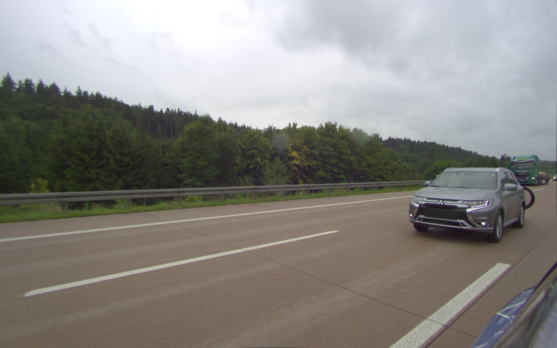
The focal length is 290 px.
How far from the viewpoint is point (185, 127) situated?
1713 inches

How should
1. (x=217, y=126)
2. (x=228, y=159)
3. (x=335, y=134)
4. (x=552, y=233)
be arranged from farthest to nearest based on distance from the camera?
1. (x=335, y=134)
2. (x=217, y=126)
3. (x=228, y=159)
4. (x=552, y=233)

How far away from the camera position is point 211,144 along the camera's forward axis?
2002 inches

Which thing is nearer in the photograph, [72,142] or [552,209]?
[552,209]

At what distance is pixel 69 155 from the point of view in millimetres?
39721

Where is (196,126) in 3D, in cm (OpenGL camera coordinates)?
(-1160, 634, -4285)

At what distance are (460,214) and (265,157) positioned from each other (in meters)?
42.1

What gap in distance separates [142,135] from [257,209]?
47.5m

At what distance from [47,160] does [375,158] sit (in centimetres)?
6207

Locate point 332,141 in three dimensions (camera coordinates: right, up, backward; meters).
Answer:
(12.01, 5.87, -60.30)

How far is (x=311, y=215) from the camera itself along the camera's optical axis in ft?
32.2

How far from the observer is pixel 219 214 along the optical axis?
10.0m

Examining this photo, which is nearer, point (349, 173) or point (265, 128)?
point (265, 128)

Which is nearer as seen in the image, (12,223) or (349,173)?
(12,223)

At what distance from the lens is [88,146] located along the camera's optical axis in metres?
38.5

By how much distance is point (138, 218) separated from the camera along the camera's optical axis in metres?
9.03

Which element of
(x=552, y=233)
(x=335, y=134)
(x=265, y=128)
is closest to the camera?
(x=552, y=233)

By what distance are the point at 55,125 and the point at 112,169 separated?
40.1ft

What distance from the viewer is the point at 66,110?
138 feet

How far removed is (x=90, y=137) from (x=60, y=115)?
23.2 feet

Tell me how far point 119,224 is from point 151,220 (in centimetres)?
92

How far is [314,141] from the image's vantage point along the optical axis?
5938cm

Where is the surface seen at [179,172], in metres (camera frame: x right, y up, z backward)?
(-17.74, -0.34, -53.35)
